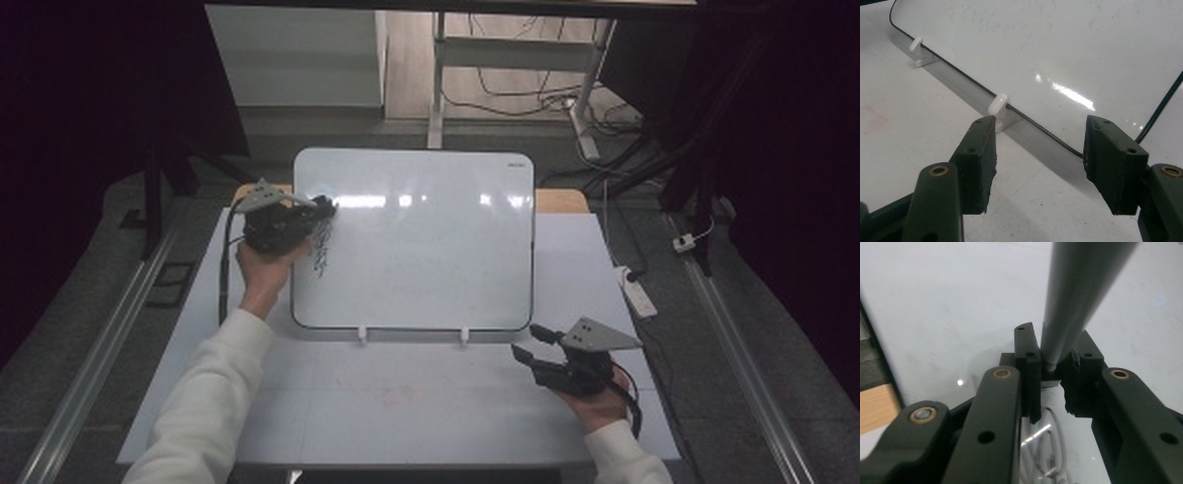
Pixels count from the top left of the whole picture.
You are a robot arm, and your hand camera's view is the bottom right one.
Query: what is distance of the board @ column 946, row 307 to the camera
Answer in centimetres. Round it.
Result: around 11 centimetres
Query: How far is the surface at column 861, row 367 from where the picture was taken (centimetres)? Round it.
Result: around 128 centimetres
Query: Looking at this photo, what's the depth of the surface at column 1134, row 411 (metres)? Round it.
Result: around 0.06 metres
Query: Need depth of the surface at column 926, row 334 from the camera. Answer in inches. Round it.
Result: around 4 inches
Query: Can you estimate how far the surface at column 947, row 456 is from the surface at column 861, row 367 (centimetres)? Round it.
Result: around 150 centimetres
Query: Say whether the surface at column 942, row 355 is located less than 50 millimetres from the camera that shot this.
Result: no
